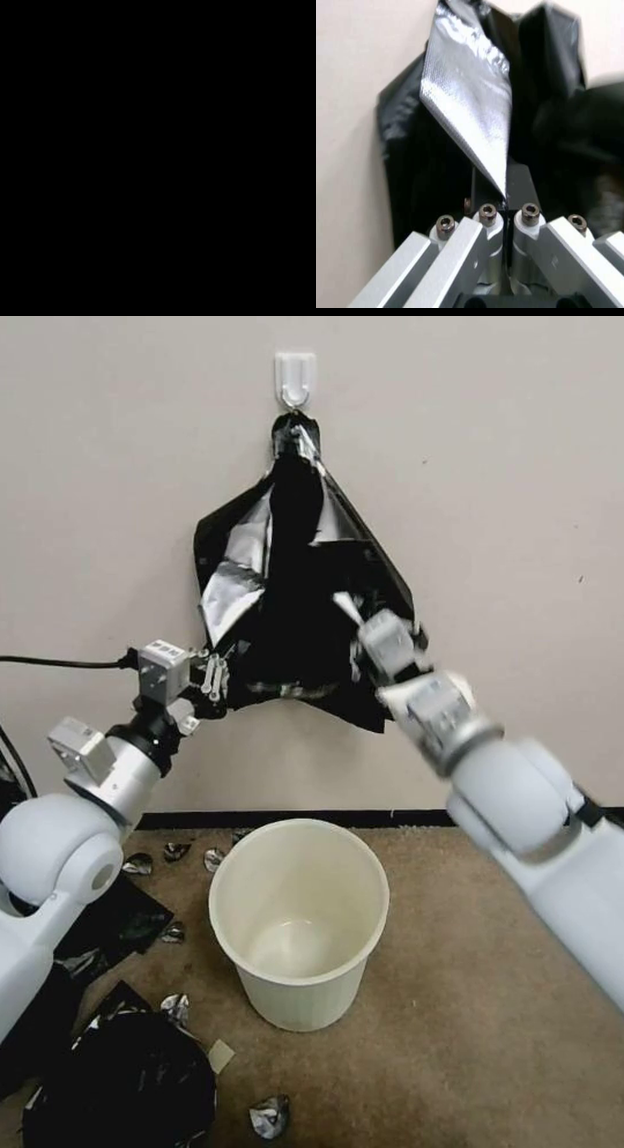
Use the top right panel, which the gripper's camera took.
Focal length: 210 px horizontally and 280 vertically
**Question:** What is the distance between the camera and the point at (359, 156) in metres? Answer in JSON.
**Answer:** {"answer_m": 0.272}

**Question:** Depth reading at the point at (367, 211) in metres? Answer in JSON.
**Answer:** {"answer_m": 0.281}

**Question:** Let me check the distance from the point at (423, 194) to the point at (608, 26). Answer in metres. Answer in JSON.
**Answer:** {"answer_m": 0.444}

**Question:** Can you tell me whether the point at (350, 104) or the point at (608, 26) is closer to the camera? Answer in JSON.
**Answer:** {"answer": "point at (350, 104)"}

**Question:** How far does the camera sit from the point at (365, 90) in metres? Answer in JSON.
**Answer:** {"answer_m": 0.268}

